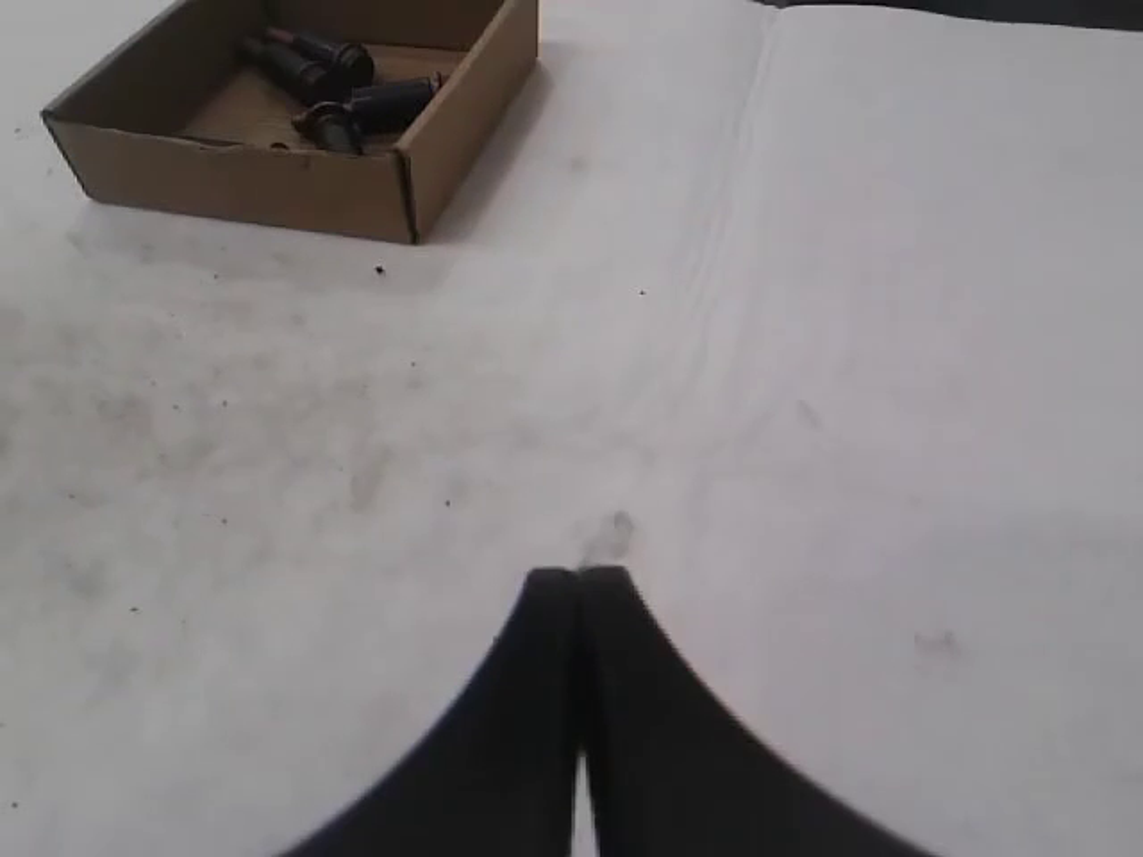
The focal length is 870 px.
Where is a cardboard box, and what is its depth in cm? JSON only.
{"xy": [181, 70], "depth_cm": 40.3}
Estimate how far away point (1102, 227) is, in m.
0.325
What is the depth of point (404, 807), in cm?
6.6
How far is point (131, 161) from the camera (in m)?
0.340
